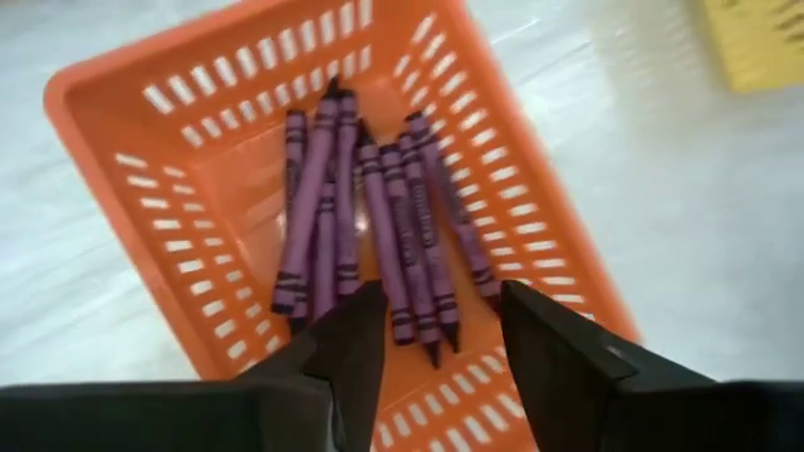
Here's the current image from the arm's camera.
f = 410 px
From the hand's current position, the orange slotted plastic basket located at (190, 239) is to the left.
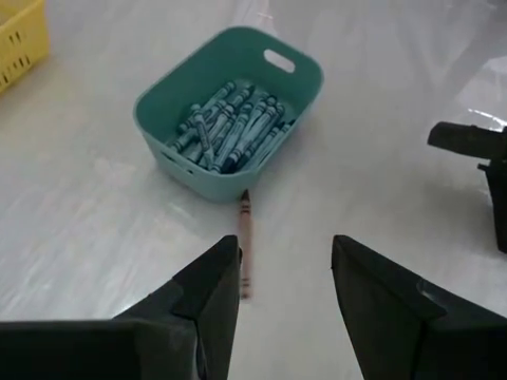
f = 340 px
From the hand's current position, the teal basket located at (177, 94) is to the left.
